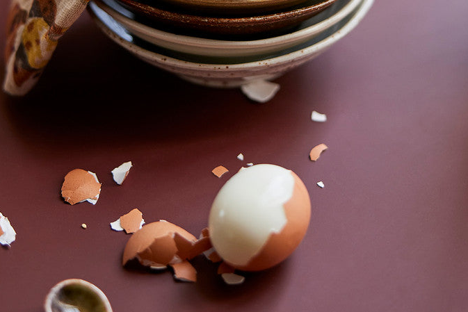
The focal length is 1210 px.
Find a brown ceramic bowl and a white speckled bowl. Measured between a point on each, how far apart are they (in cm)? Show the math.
Brown ceramic bowl: pixel (236, 22), depth ≈ 59.1 cm
White speckled bowl: pixel (236, 68), depth ≈ 60.5 cm
Offset in the image plane ≈ 2.3 cm
Depth offset = 60.5 - 59.1 = 1.4 cm
Straight-line distance = √(offset in the image plane² + depth offset²) = √(2.3² + 1.4²) = 2.7 cm
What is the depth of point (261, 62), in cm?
60.4
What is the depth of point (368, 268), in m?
0.562
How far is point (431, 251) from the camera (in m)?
0.568
